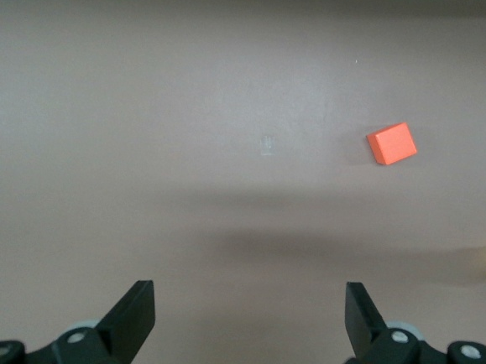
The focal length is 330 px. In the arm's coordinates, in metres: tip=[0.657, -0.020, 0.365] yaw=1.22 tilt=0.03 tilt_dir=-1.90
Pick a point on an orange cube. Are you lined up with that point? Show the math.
Orange cube: at (392, 145)
Where the gripper would land: (272, 183)
Offset right in the picture: about 0.180 m
Offset up in the picture: about 0.062 m
Picture right, in the arm's axes = (cos(yaw), sin(yaw)) = (cos(1.22), sin(1.22)) = (0.344, 0.939)
Picture up, in the arm's axes = (-sin(yaw), cos(yaw)) = (-0.939, 0.344)
Move = offset right * picture right + offset up * picture up = 0.180 * (0.344, 0.939) + 0.062 * (-0.939, 0.344) = (0.004, 0.190) m
New position = tip + move = (0.657, -0.020) + (0.004, 0.190) = (0.661, 0.170) m
Distance to move = sqrt(0.004^2 + 0.190^2) = 0.190 m
Lined up (within 0.02 m)? 0.190 >= 0.02, so no
